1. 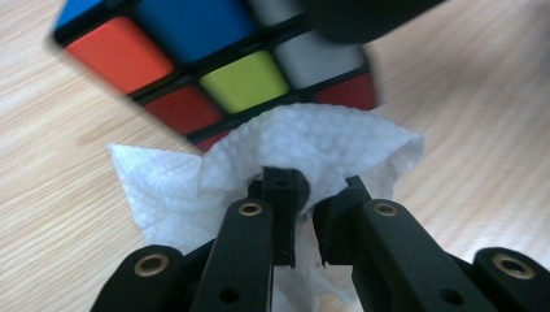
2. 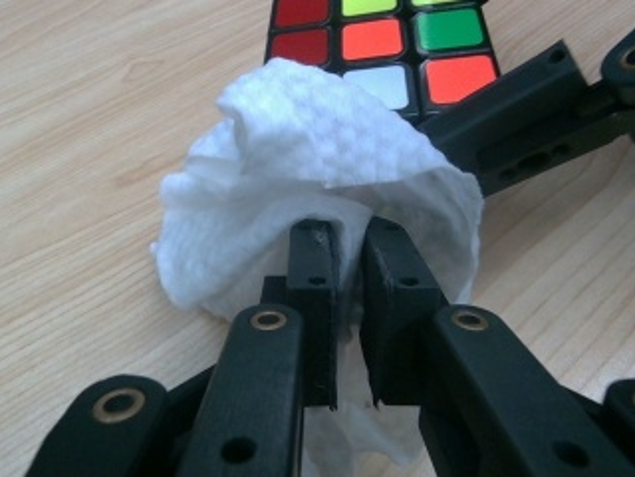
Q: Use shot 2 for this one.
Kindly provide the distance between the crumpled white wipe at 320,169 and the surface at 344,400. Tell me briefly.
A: It's about 49 mm.
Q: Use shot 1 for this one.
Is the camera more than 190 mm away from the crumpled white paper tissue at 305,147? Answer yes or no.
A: No
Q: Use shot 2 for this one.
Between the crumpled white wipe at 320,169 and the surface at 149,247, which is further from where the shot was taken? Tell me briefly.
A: The more distant is the surface at 149,247.
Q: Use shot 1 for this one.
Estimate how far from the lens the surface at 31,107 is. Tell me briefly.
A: Its depth is about 154 mm.
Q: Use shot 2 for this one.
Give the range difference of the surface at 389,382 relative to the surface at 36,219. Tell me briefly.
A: Close to -74 mm.
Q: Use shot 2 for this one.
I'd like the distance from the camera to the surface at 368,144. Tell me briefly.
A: 85 mm from the camera.
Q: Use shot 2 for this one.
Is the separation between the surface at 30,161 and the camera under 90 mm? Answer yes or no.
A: No
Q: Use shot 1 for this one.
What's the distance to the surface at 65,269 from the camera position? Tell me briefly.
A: The camera is 111 mm from the surface at 65,269.
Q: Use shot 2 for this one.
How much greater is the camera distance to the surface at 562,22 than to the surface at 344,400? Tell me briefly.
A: The surface at 562,22 is farther by 123 mm.
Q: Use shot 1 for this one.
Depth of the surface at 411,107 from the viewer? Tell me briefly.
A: Maybe 142 mm.
